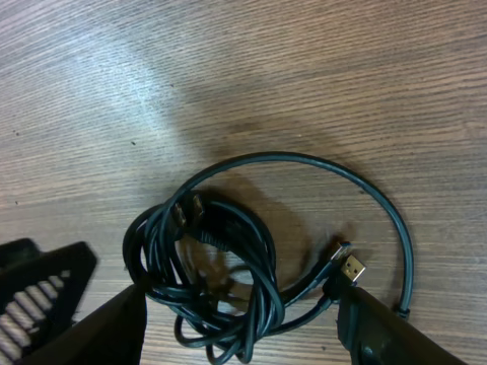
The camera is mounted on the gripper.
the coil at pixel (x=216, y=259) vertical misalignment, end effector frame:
down: 83 mm
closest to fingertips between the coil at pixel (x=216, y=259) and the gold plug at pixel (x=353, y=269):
the gold plug
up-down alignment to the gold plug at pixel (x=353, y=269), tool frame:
down: 64 mm
